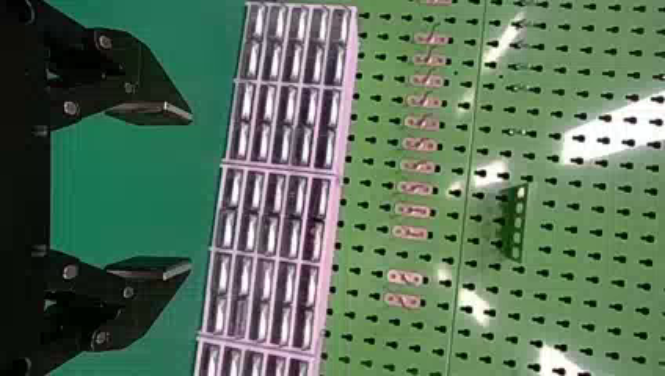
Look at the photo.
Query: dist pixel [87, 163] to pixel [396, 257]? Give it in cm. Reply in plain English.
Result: Approximately 58.7 cm.
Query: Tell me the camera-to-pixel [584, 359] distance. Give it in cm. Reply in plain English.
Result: About 68.7 cm.
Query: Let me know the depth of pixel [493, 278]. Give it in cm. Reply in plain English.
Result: I'd say 72.2 cm.
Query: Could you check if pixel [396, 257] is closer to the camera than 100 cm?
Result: yes
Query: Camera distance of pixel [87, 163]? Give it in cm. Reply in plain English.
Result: It's about 34.7 cm away.
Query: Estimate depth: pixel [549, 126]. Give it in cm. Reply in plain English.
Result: It's roughly 73.3 cm from the lens.
